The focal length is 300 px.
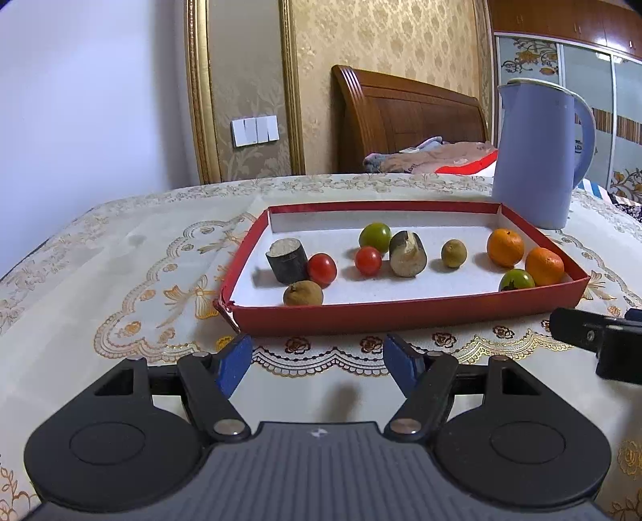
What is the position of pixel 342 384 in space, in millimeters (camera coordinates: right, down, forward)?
(15, 74, 177)

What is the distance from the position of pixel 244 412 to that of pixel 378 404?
8.0 cm

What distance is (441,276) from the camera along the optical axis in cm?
27.2

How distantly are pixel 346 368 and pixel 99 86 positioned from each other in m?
0.982

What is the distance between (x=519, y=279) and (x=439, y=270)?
8.6 cm

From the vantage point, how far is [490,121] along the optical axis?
2420 millimetres

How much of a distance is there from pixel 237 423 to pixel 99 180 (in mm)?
954

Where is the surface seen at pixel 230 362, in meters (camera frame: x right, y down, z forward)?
(-0.032, 0.035, 0.104)

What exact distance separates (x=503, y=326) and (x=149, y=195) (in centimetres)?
73.8

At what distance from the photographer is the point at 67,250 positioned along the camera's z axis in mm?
389

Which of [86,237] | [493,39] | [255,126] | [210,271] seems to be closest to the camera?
[210,271]

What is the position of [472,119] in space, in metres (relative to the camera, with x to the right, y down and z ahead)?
(1.246, -1.188, 1.983)

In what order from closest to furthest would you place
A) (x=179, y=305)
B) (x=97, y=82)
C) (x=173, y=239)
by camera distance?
1. (x=179, y=305)
2. (x=173, y=239)
3. (x=97, y=82)

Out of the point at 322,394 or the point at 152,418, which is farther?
the point at 322,394

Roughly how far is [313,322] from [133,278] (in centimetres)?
23.3

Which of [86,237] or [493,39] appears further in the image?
[493,39]

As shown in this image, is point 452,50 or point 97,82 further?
point 452,50

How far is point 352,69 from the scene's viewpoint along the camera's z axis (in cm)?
111.2

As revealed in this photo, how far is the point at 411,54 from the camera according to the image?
4.600 feet

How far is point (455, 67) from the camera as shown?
5.838 feet

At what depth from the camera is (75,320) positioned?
0.762ft

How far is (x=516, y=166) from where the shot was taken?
1.235 ft

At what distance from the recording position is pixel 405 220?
36.5 cm
